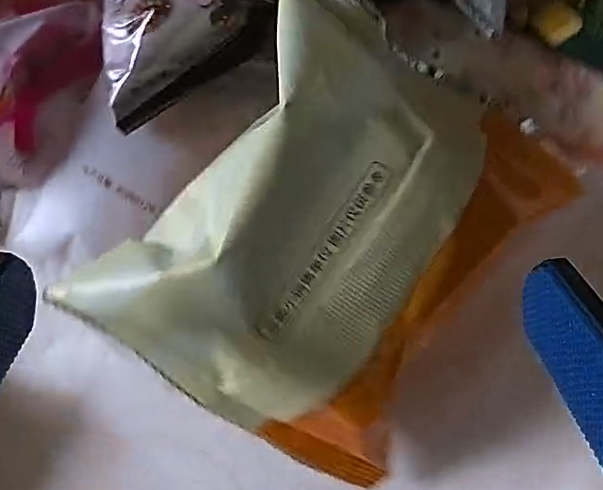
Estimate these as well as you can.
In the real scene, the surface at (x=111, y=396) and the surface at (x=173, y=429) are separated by 0.026 metres, point to point.
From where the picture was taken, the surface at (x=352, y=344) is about 0.132 metres away.
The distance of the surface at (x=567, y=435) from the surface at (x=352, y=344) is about 0.082 metres.
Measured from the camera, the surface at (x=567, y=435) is 0.157 metres away.
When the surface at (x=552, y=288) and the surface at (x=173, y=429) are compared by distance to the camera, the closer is the surface at (x=552, y=288).
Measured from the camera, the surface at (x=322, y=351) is 0.130 metres away.
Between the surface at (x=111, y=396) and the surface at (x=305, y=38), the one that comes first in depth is the surface at (x=305, y=38).
